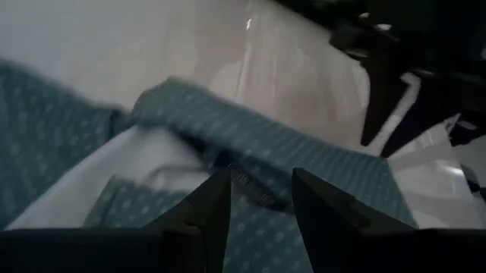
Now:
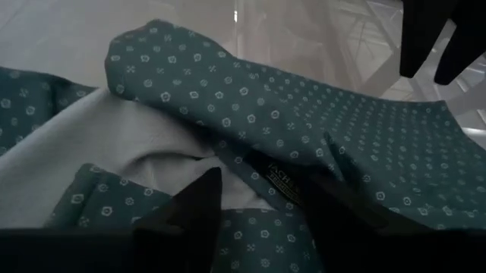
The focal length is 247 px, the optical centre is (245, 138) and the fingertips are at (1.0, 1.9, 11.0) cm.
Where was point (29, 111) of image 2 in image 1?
[98, 130]
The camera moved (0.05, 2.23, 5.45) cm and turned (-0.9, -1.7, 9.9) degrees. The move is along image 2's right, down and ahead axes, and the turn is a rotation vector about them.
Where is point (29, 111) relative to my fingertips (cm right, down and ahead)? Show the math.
Same point in image 1: (98, 130)
Lens distortion: small
Corrected for the turn = (98, 130) rotated by (0.9, 1.7, -9.9) degrees = (108, 151)
Shift in x = 108 − 29 = 79 px
Pixels from centre = 108 − 245 = -137 px
Depth = (focal length × move right − pixels from centre × move ahead) / shift = (247 × 0.05 − (-137) × 5.45) / 79 = (12.35 − (-746.65)) / 79 = 759 / 79 = 9.6 cm
Right of the camera = (x − centre x) × depth / focal length = (29 − 245) × 9.6 / 247 = -8.4 cm
Down from the camera = (y − centre y) × depth / focal length = (111 − 138) × 9.6 / 247 = -1.0 cm
From the fingertips = (right, down, depth) − fingertips = (-8.4, -1.0, 9.6) − (1.0, 1.9, 11.0) = (-9.4, -2.9, -1.4) cm
If I closed now, would that point be between the fingertips? no
